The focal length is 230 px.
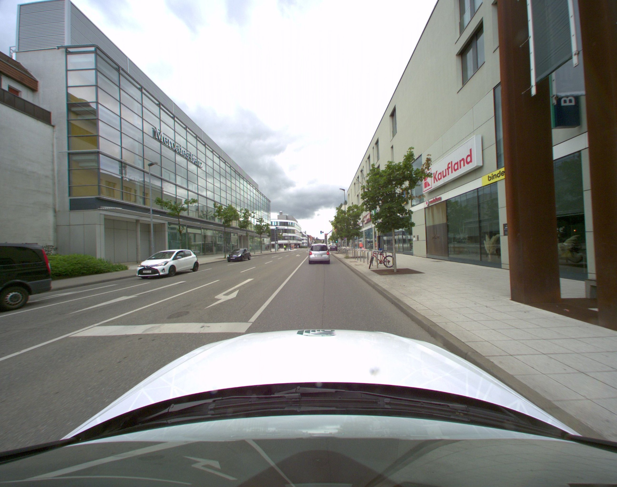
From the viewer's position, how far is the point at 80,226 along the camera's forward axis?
17250 mm

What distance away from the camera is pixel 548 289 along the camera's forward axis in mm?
6099

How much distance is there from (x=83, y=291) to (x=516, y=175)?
14.9m

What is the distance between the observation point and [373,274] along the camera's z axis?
10.5m

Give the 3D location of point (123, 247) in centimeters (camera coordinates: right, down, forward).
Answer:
(-1783, 53, 2175)

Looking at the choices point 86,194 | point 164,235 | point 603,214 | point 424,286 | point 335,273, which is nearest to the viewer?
point 603,214

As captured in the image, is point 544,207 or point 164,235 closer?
point 544,207

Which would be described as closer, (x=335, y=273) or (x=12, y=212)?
(x=335, y=273)

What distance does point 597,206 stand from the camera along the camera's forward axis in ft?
11.8

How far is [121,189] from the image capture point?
19118 mm

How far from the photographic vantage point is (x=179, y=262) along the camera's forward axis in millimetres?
13416

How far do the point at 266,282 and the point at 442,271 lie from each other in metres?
7.83

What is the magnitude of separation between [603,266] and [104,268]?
71.4ft

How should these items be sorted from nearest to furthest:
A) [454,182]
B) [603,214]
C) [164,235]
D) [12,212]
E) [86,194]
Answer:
[603,214], [454,182], [12,212], [86,194], [164,235]

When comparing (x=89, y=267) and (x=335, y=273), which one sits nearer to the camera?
(x=335, y=273)

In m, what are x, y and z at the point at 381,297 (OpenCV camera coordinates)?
(1.96, 1.57, 6.62)

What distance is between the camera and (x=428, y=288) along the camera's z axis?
270 inches

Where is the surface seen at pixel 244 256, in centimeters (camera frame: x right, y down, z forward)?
(-762, 157, 2555)

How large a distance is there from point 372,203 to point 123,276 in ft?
49.2

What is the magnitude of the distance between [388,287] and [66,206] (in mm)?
23497

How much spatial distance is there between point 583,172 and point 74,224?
26.0m

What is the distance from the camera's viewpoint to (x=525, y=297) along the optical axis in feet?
16.3

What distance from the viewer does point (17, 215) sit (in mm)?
15104
